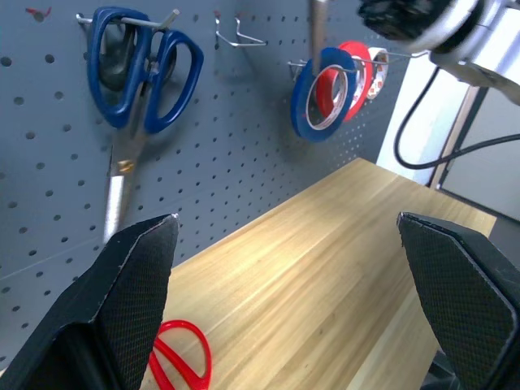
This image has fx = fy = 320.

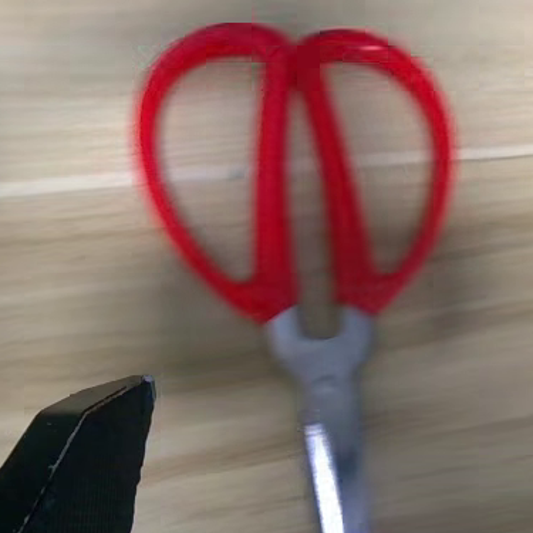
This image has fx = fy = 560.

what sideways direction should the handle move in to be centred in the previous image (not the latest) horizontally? right
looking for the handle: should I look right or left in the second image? right
